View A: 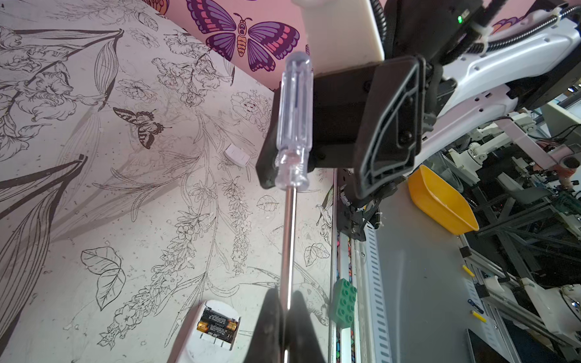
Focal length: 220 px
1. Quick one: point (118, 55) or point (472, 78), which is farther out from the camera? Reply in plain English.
It would be point (118, 55).
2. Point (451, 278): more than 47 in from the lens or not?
no
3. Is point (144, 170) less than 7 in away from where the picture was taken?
no
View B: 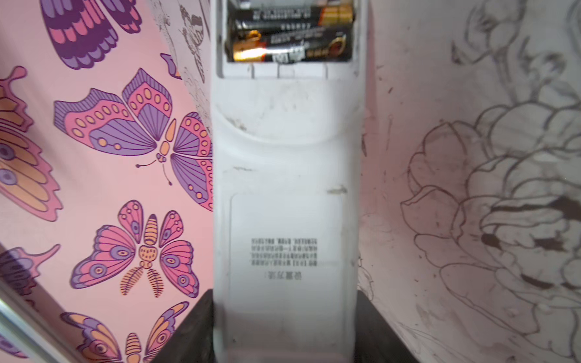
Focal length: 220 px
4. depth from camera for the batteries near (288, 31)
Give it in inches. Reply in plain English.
Looks like 3.1 in.
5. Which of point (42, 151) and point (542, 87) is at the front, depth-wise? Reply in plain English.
That's point (542, 87).
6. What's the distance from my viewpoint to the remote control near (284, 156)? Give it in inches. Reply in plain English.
About 3.1 in from the camera.
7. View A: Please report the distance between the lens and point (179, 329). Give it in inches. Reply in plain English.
It's 10.1 in away.
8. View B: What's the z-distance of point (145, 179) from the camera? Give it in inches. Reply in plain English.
16.6 in from the camera.
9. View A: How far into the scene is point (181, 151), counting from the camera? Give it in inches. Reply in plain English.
Estimated at 15.0 in.
